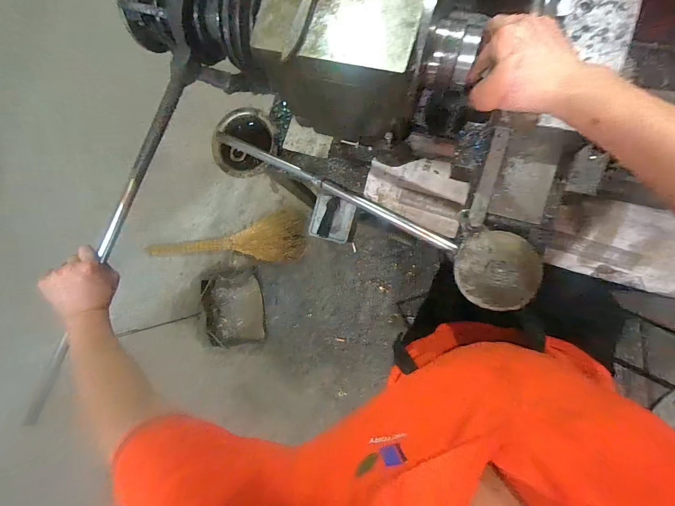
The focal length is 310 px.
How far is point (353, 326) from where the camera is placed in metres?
1.367

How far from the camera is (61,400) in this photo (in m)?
0.447

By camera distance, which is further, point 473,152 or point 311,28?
point 473,152

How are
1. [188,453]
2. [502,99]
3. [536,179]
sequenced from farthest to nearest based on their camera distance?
[536,179]
[502,99]
[188,453]

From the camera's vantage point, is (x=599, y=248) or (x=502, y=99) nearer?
(x=502, y=99)

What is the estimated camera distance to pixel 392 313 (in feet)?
4.291

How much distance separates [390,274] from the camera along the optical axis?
132.9 centimetres

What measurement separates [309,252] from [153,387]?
853mm

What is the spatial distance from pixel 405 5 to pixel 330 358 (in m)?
1.272

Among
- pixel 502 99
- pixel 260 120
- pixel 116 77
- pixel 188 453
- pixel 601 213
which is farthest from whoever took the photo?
pixel 116 77

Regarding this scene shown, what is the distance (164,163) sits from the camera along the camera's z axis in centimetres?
141.9

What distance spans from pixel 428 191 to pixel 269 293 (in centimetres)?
103.0

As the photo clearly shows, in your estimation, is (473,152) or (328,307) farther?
(328,307)

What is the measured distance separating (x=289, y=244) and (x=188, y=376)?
743 millimetres

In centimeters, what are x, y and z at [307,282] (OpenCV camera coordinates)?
(-13.6, 13.4, 142.8)

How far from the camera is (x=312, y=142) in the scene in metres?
1.466

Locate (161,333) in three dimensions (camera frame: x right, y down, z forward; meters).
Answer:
(-0.724, 0.332, 1.280)

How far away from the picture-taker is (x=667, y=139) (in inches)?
9.25

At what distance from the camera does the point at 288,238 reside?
4.592ft

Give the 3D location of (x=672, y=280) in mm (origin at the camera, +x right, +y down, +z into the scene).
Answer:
(558, 46, 517)

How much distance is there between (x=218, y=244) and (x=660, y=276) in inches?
57.28

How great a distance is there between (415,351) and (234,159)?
52.5 centimetres

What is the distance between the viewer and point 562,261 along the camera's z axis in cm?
56.5
